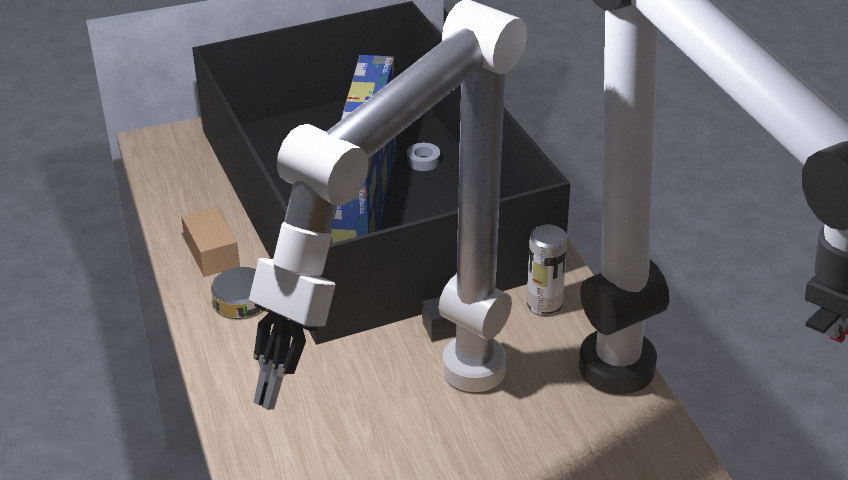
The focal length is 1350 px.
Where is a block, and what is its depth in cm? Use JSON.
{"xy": [436, 322], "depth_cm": 191.5}
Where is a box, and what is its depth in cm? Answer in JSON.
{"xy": [210, 241], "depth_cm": 204.5}
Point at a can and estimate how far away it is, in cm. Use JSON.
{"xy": [546, 269], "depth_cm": 192.0}
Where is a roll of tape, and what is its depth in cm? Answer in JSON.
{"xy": [423, 151], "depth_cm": 229.3}
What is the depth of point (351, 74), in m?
2.42
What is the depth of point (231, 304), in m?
1.96
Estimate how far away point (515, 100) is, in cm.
412.6
